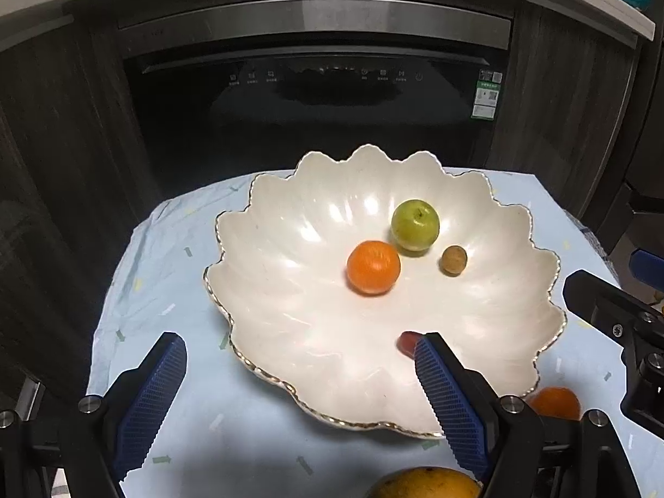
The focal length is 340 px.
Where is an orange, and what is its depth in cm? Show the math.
Location: (375, 263)
Opposite edges: (346, 267), (400, 267)
Size in pixels = 400 - 346 = 54 px
Real size: about 4.5 cm
Depth = focal length * real size / size in pixels = 340 * 4.5 / 54 = 28.3 cm
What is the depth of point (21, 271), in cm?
28.4
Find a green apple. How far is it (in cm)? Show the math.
Location: (414, 219)
Opposite edges: (415, 199), (415, 252)
Size in pixels = 252 - 199 = 53 px
Real size: about 4.9 cm
Depth = focal length * real size / size in pixels = 340 * 4.9 / 53 = 31.4 cm
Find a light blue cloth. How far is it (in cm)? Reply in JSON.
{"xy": [257, 497], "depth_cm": 17.4}
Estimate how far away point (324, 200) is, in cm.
33.4
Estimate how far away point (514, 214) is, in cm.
26.9
